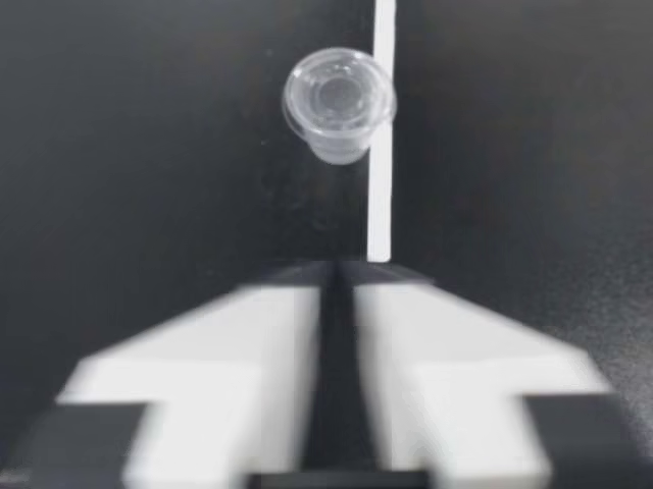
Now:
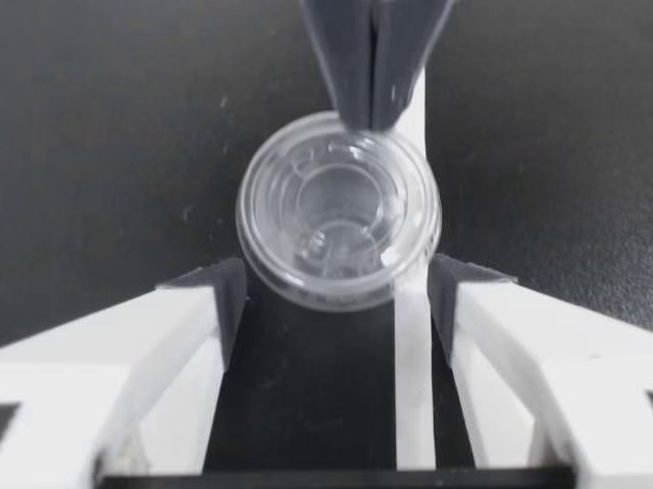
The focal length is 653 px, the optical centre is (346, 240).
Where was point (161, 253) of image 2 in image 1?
[233, 133]
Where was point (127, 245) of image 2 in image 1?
[213, 128]
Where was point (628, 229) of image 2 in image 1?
[508, 127]
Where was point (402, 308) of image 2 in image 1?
[374, 165]
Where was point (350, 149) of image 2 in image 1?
[346, 68]
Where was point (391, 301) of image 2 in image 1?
[367, 162]
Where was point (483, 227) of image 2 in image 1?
[423, 124]
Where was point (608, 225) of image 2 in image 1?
[496, 125]
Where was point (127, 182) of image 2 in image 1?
[212, 94]
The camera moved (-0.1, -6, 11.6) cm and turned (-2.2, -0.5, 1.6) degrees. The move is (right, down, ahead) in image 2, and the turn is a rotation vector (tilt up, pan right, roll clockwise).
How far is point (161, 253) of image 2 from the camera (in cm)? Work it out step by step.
Same point in image 1: (233, 133)
Lens distortion: small
Without the rotation = (233, 133) rotated by (2.2, 0.5, -1.6) degrees = (235, 110)
Parallax in y = 110 − 253 = -143 px
Pixels from centre = 110 − 240 = -130 px
Depth = (focal length × move down − pixels from centre × move ahead) / parallax = (653 × (-6) − (-130) × 11.6) / (-143) = (-3918 − (-1508)) / (-143) = -2410 / (-143) = 16.9 cm
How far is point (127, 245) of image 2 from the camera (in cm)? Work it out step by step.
Same point in image 1: (213, 128)
Lens distortion: small
Without the rotation = (213, 128) rotated by (2.2, 0.5, -1.6) degrees = (215, 106)
Parallax in y = 106 − 245 = -139 px
Pixels from centre = 106 − 240 = -134 px
Depth = (focal length × move down − pixels from centre × move ahead) / parallax = (653 × (-6) − (-134) × 11.6) / (-139) = (-3918 − (-1554.4)) / (-139) = -2363.6 / (-139) = 17.0 cm
